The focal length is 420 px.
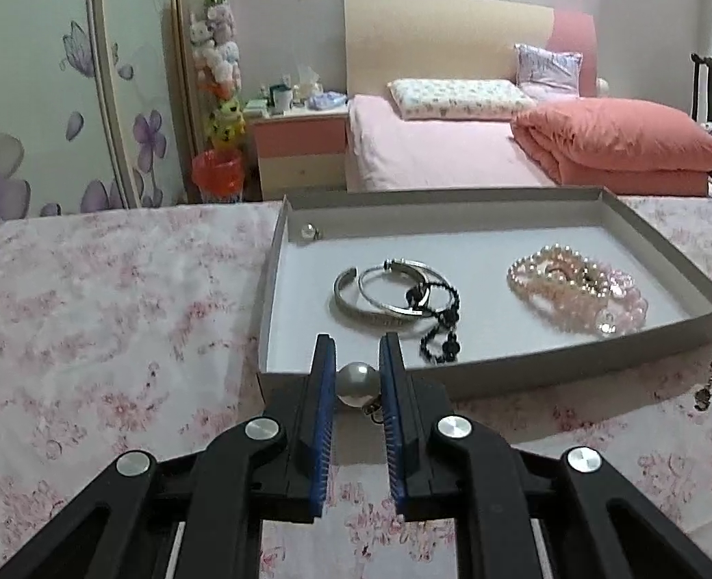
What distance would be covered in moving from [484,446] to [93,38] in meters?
1.610

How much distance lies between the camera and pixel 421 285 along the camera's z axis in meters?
0.292

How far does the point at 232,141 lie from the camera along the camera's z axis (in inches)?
77.74

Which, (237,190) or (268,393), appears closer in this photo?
(268,393)

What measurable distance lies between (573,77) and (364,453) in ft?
7.930

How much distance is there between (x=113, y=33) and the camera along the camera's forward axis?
45.87 inches

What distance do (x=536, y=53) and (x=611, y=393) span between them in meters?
2.228

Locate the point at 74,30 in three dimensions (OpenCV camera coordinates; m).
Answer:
(-0.919, -0.800, 0.943)

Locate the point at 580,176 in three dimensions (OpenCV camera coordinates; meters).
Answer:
(0.692, -0.331, 1.136)

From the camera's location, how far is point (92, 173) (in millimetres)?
1196

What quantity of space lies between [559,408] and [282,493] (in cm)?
19.7

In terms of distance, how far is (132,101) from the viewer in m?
1.400

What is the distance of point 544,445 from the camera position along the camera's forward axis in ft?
0.647

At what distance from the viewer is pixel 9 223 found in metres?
0.425

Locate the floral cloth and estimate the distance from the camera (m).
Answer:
(85, 331), 0.269 m

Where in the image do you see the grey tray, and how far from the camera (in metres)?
(674, 269), 0.284 metres

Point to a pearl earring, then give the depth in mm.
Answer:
[357,384], 120 mm

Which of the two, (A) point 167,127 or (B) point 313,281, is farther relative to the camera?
(A) point 167,127

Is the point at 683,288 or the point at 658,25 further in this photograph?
the point at 658,25

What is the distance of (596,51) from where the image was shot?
196.5 centimetres
